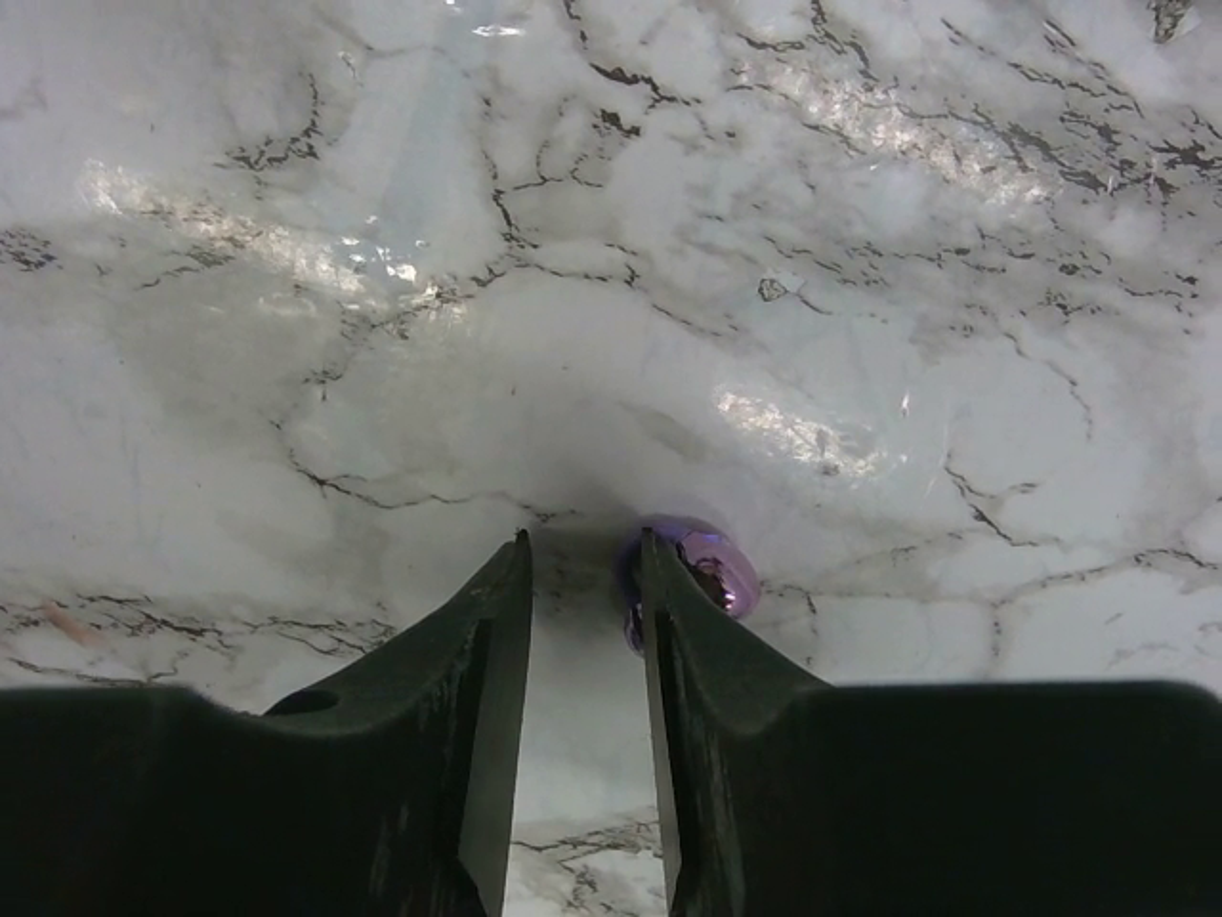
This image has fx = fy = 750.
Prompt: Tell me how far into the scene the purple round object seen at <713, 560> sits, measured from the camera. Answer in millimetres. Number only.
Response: 147

